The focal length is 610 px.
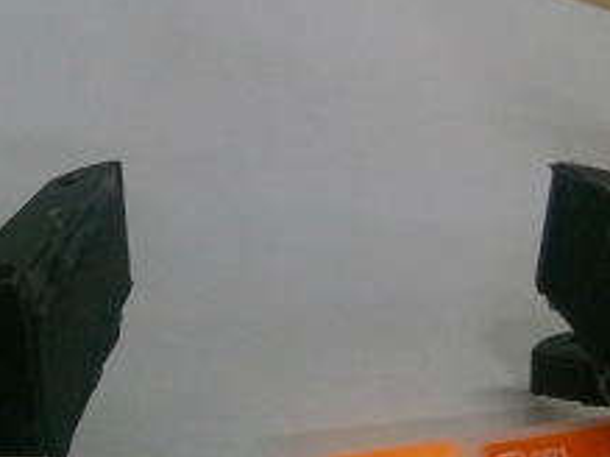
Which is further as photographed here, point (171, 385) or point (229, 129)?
point (229, 129)

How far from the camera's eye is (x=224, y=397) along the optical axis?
15.0cm

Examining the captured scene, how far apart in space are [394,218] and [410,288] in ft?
0.093

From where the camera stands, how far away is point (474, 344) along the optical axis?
7.88 inches

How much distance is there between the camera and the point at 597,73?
1.260 feet

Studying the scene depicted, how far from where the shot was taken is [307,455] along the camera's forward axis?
0.152m

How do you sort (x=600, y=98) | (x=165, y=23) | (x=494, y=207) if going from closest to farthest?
(x=165, y=23), (x=494, y=207), (x=600, y=98)

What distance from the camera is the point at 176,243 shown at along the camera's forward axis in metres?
0.169

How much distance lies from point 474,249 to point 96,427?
149 mm

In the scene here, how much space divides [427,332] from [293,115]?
9.2 cm

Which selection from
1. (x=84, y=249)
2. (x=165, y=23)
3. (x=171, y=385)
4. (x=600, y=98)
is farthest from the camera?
(x=600, y=98)

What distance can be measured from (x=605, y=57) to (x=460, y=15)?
12.9 centimetres

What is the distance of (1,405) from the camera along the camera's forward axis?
2.70 inches

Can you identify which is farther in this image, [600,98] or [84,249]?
[600,98]

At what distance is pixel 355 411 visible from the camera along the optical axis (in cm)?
16.5

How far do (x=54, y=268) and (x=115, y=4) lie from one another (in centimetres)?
17.6

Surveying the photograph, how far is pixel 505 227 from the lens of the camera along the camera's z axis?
0.245m

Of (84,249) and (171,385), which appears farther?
(171,385)

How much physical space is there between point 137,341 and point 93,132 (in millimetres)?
68

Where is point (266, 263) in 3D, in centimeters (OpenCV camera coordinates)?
(-1.2, 1.0, 18.0)

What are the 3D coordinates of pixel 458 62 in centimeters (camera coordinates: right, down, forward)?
(7.8, -8.5, 31.0)

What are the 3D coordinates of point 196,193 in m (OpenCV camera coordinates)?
(-0.033, -0.011, 0.183)

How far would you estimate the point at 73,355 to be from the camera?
0.248ft
